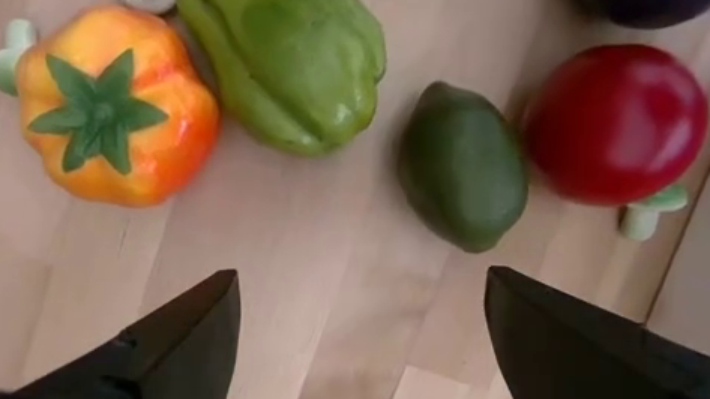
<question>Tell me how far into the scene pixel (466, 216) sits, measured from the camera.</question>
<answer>around 21.1 cm</answer>
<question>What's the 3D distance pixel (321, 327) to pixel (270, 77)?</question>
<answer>around 13.1 cm</answer>
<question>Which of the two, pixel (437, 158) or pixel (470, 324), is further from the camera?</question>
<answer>pixel (470, 324)</answer>
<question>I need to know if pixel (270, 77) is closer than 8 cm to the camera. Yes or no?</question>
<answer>no</answer>
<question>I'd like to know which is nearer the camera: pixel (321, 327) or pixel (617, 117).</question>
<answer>pixel (617, 117)</answer>
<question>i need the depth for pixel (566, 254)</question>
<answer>around 26.6 cm</answer>
